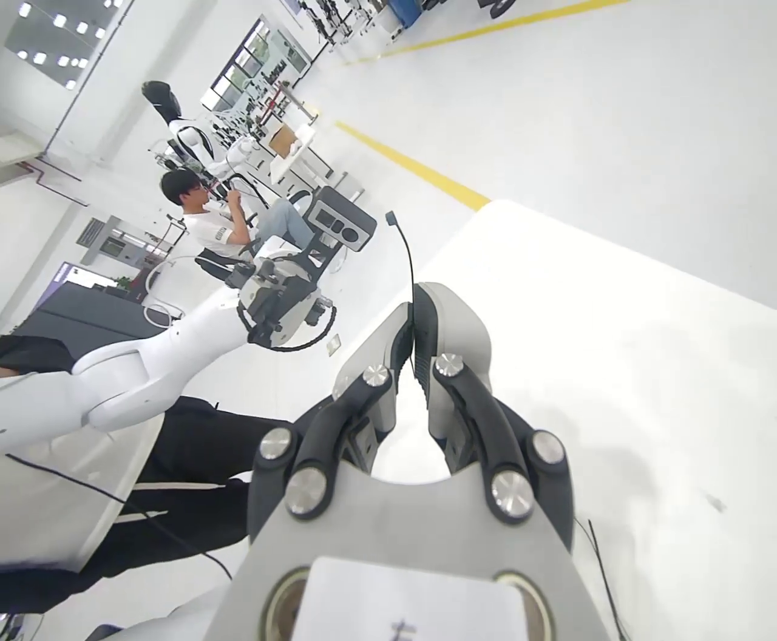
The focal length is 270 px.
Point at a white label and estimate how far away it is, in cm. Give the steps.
Location: (352, 600)
Edges: (303, 599), (521, 599)
Apparent span = 521 − 303 = 218 px
Physical span ≈ 3.5 cm
Depth = focal length × physical span ÷ apparent span = 270 × 3.5 ÷ 218 = 4.3 cm
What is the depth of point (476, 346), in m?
0.100
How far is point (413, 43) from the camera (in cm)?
378.4
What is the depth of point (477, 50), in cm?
254.5
